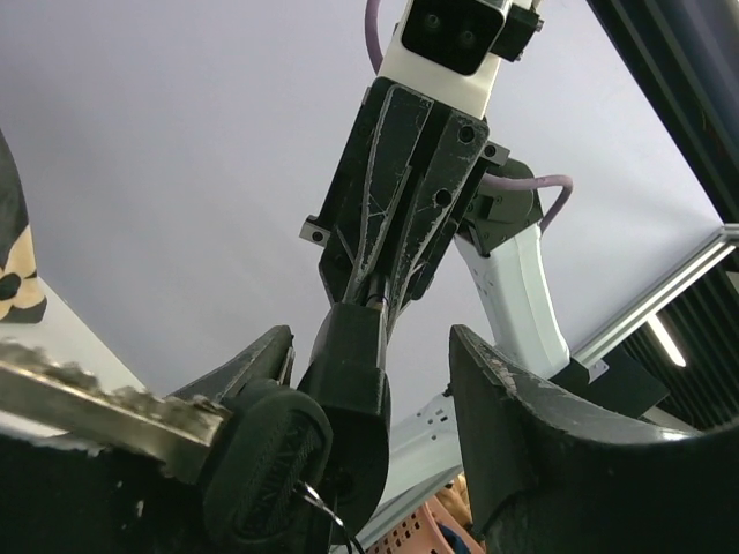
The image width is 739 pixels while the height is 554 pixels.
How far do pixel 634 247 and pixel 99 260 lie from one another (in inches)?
35.02

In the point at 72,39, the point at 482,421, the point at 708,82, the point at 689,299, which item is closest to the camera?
the point at 482,421

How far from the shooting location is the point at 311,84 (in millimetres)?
691

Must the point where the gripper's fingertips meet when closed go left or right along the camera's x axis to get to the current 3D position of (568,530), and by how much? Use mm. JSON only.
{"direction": "right", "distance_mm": 30}

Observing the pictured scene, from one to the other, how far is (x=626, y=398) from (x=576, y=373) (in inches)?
22.34

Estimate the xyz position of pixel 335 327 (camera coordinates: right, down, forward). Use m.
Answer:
(-0.011, 0.014, 0.125)

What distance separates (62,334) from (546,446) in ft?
2.163

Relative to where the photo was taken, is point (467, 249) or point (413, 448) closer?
point (467, 249)

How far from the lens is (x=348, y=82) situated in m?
0.698

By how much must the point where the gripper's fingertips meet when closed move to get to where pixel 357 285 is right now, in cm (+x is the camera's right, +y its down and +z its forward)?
(-0.5, -1.5, 3.3)

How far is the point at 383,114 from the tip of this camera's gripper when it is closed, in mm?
111

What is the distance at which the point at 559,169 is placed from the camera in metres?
0.758

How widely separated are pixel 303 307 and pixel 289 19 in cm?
44.4

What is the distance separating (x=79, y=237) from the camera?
26.61 inches

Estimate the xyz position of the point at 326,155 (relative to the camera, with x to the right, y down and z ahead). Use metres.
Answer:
(-0.079, -0.190, 0.707)

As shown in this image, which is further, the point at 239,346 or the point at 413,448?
the point at 239,346

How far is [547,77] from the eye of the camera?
73.7cm

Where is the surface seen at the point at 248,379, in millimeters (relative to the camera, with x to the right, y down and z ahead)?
(-28, 23, 98)

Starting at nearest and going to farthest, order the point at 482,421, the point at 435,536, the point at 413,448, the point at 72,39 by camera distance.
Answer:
the point at 482,421 → the point at 413,448 → the point at 72,39 → the point at 435,536

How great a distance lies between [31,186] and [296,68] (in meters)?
0.429

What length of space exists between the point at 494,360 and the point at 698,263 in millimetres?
878

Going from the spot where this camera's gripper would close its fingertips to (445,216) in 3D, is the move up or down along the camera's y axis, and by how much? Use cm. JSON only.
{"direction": "up", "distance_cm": 4.9}

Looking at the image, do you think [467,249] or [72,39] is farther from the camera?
[72,39]

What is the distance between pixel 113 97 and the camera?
659 mm

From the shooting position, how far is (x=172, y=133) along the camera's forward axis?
2.215 ft

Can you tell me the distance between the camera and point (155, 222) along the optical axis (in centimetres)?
68.8

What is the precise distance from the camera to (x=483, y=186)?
0.309 m
